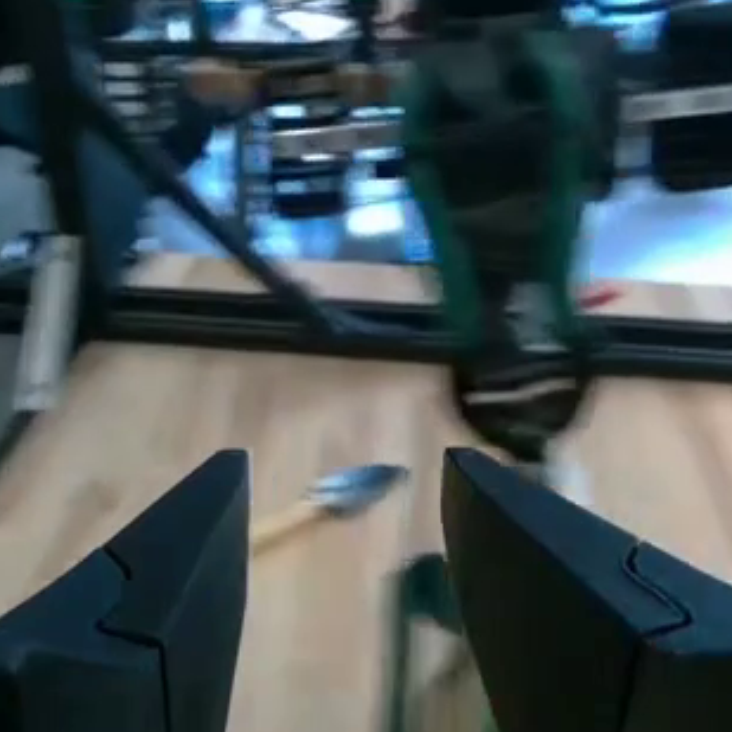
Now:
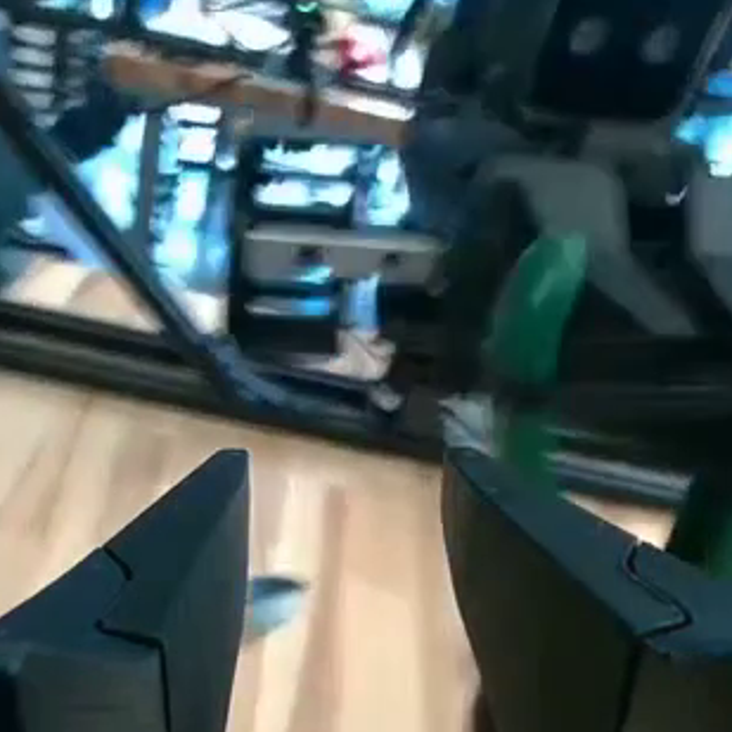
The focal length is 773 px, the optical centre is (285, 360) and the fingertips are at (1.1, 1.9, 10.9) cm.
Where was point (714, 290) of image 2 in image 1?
[554, 113]
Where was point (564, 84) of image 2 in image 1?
out of view
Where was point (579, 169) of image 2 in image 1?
[467, 48]
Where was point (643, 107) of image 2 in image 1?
[526, 2]
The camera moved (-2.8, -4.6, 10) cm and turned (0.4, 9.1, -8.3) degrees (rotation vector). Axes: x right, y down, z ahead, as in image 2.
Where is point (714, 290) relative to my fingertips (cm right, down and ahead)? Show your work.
In image 1: (554, 113)
Lens distortion: small
Corrected for the turn = (554, 113) rotated by (-0.4, -9.1, 8.3) degrees = (453, 160)
Disparity in x = 453 − 714 = -261 px
Pixels from centre = 453 − 285 = 168 px
Depth = (focal length × move right − pixels from centre × move ahead) / disparity = (773 × (-2.8) − 168 × 10) / (-261) = (-2164.4 − 1680) / (-261) = -3844.4 / (-261) = 14.7 cm
Right of the camera = (x − centre x) × depth / focal length = (714 − 285) × 14.7 / 773 = 8.2 cm
Down from the camera = (y − centre y) × depth / focal length = (290 − 360) × 14.7 / 773 = -1.3 cm
Offset = (right, down, depth) − fingertips = (8.2, -1.3, 14.7) − (1.1, 1.9, 10.9) = (7.1, -3.2, 3.8) cm
Between the fingers? no
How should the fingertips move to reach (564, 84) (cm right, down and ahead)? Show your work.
In image 1: out of view, so can't triangulate
Estimated depth ≈ 18.6 cm
Right of the camera = (x − centre x) × depth / focal length = (564 − 285) × 18.6 / 773 = 6.7 cm
Down from the camera = (y − centre y) × depth / focal length = (84 − 360) × 18.6 / 773 = -6.6 cm
Offset = (right, down, depth) − fingertips = (6.7, -6.6, 18.6) − (1.1, 1.9, 10.9) = (5.6, -8.5, 7.7) cm
Between the fingers? no
